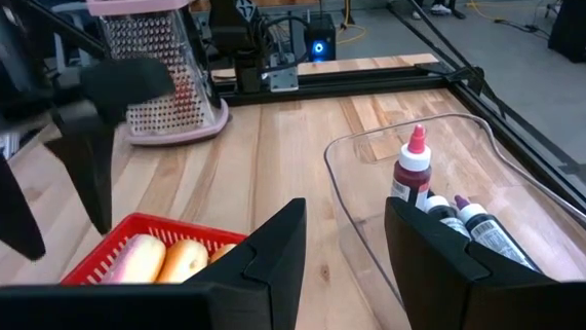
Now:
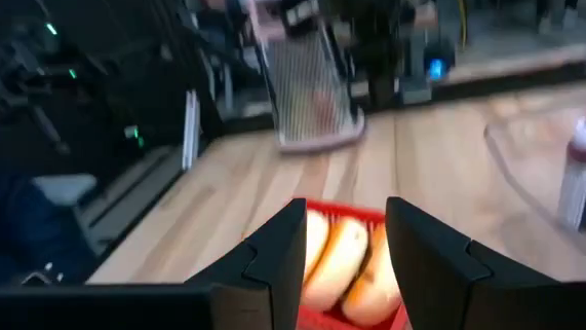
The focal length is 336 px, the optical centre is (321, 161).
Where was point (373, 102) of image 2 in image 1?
[239, 91]
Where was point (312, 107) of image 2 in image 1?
[168, 95]
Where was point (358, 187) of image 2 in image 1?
[214, 189]
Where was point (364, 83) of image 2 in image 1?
[231, 70]
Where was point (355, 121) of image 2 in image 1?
[218, 112]
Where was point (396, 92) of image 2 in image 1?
[264, 82]
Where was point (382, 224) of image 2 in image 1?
[222, 244]
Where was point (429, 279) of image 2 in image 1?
on the gripper
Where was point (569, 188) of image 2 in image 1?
hidden
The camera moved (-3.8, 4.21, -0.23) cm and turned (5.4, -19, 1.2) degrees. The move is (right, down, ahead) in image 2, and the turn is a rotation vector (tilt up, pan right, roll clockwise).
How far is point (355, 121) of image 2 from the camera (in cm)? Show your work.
In image 1: (218, 112)
Lens distortion: small
Corrected for the turn = (218, 112) rotated by (-5.4, 19, -1.2) degrees = (332, 147)
Parallax in y = 147 - 121 = 26 px
Pixels from centre = 147 - 161 = -14 px
Depth = (focal length * move down - pixels from centre * move ahead) / parallax = (336 * 4.21 - (-14) * (-0.23)) / 26 = (1414.56 - 3.22) / 26 = 1411.34 / 26 = 54.3 cm
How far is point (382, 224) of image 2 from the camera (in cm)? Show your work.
In image 1: (222, 244)
Lens distortion: small
Corrected for the turn = (222, 244) rotated by (-5.4, 19, -1.2) degrees = (337, 276)
Parallax in y = 276 - 224 = 52 px
Pixels from centre = 276 - 161 = 115 px
Depth = (focal length * move down - pixels from centre * move ahead) / parallax = (336 * 4.21 - 115 * (-0.23)) / 52 = (1414.56 - (-26.45)) / 52 = 1441.01 / 52 = 27.7 cm
